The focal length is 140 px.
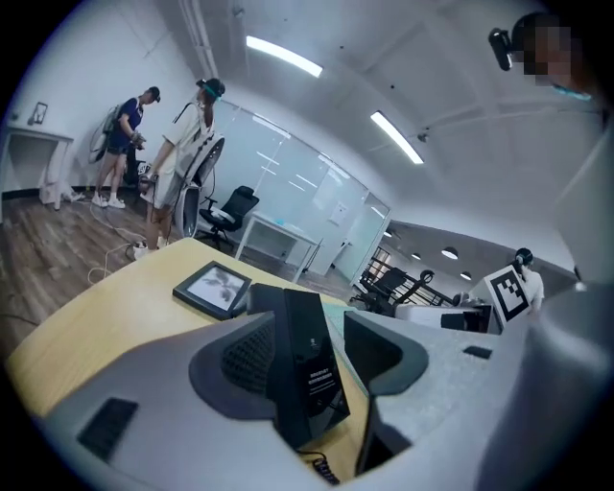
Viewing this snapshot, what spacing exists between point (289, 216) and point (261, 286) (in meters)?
2.722

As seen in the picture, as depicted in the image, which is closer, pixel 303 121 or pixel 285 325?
pixel 285 325

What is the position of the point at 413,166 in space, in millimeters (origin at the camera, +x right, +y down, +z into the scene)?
(2322, -1727, 2589)

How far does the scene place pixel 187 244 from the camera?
1.109 ft

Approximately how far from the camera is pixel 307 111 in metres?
2.403

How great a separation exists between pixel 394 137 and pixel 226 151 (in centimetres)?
288.1

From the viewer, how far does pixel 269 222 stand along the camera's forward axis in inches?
70.24

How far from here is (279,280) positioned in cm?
47.3

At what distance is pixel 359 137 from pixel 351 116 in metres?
0.495

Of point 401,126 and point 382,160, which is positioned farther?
point 382,160

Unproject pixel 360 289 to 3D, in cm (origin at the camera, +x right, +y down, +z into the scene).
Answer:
(139.1, 123.0, 369.3)

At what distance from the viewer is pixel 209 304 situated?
0.680 feet

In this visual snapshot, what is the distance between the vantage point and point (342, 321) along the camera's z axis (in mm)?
345

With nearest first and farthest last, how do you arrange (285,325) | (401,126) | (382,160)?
(285,325) → (401,126) → (382,160)

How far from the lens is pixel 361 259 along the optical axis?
3751mm

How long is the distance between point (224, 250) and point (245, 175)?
55.93 inches

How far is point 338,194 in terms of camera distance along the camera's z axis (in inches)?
119.91

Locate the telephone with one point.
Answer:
(309, 369)
